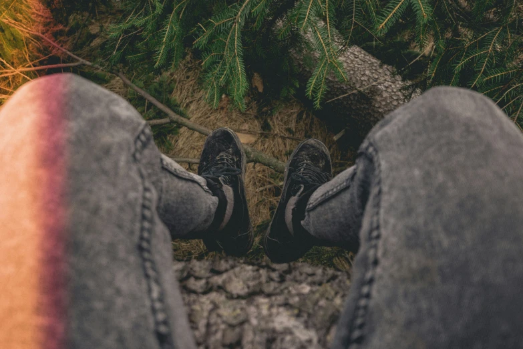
> In this picture, how far from the camera is the small branch on ground at (163, 107) (millimeters)? Number only.
844
> Distance between the small branch on ground at (163, 107) and the black sneaker at (228, 181) please
(in millimeters) Number only.
325
> how far apart the spot at pixel (204, 275) and the spot at pixel (69, 216)
(in millimeters) Number only.
292
> How far back is the spot at pixel (86, 39) relative to the black sneaker at (228, 181), as seen by the camera (millimeters)? Number only.
274
> Find the real distance, not the image one, between the spot at pixel (86, 39) and the spot at pixel (457, 111). (in millimeters) Number only.
953
